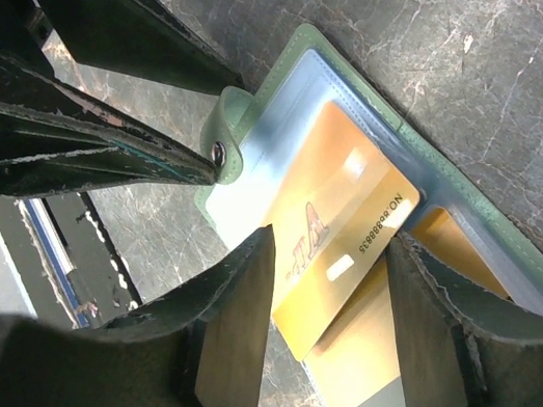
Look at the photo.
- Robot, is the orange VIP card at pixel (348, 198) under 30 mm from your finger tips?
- yes
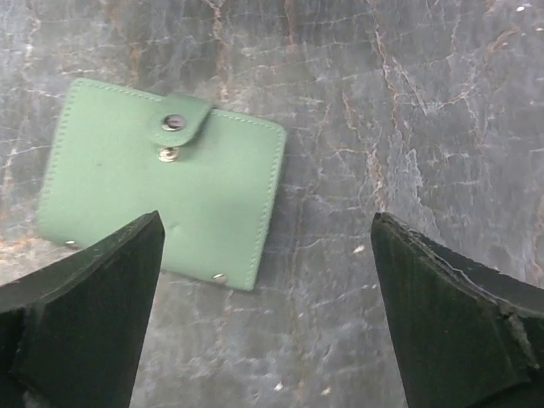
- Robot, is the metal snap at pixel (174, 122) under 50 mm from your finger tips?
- no
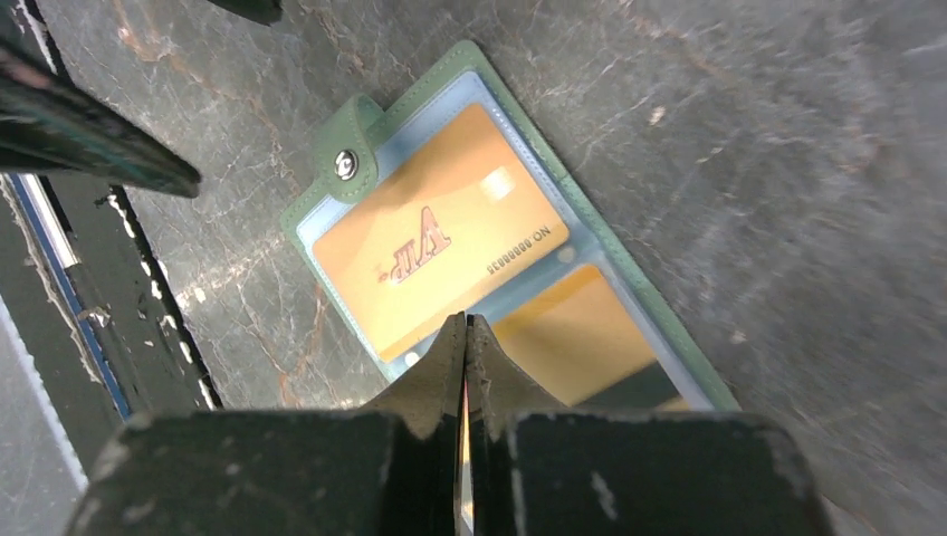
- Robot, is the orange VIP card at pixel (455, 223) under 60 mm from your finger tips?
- yes
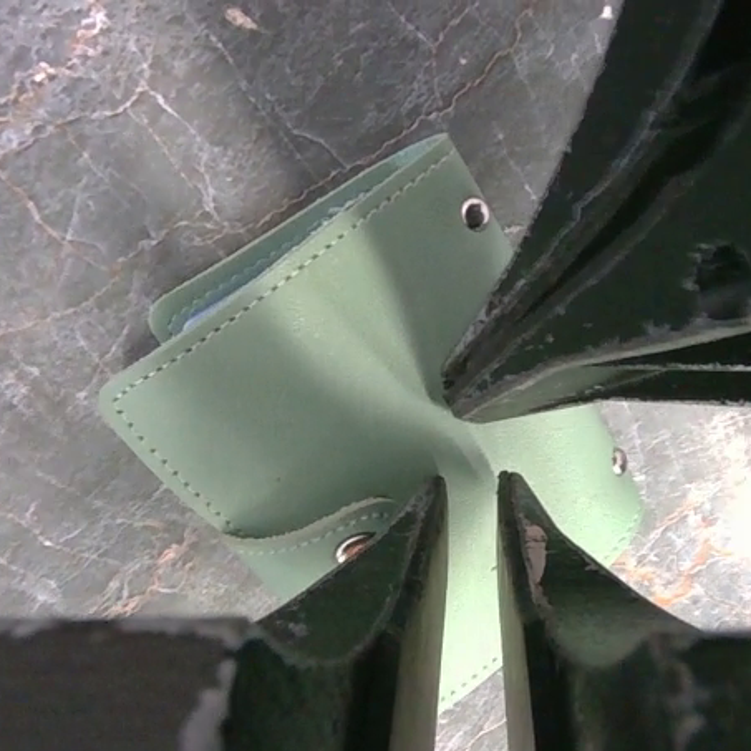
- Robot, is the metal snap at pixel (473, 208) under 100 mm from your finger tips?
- yes
